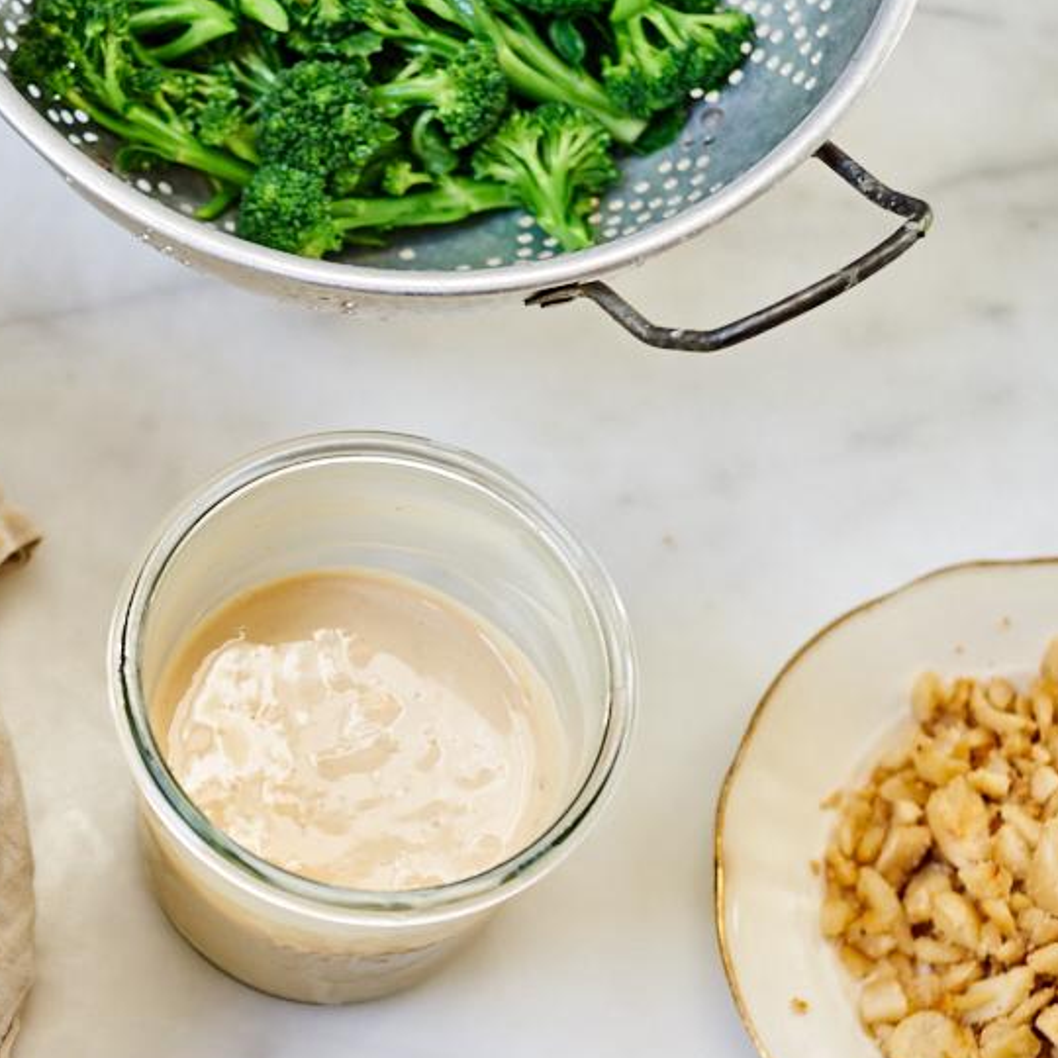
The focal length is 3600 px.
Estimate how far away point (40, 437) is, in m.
0.779
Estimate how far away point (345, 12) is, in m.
0.759
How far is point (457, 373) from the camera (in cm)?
78.6
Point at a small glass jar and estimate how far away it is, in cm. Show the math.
Pixel: (424, 549)
Opposite edges: (265, 990), (447, 449)
Apparent span = sqrt((447 - 265)^2 + (990 - 449)^2) = 571 px
Real span: about 11.4 cm
Depth = focal length * real span / apparent span = 3600 * 11.4 / 571 = 71.9 cm
